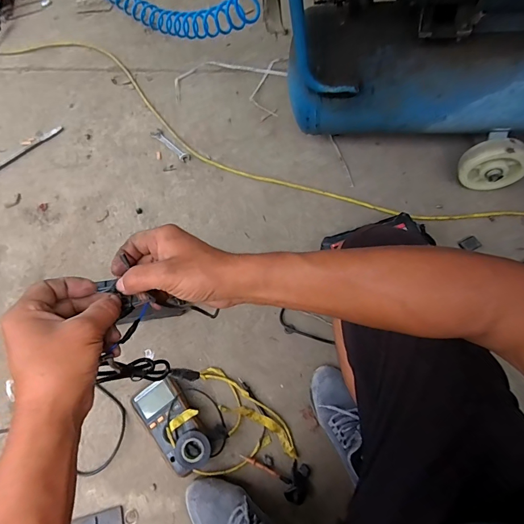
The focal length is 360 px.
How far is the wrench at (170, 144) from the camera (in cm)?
98.3
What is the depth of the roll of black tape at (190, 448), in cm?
64.9
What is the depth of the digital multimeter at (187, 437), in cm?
68.9
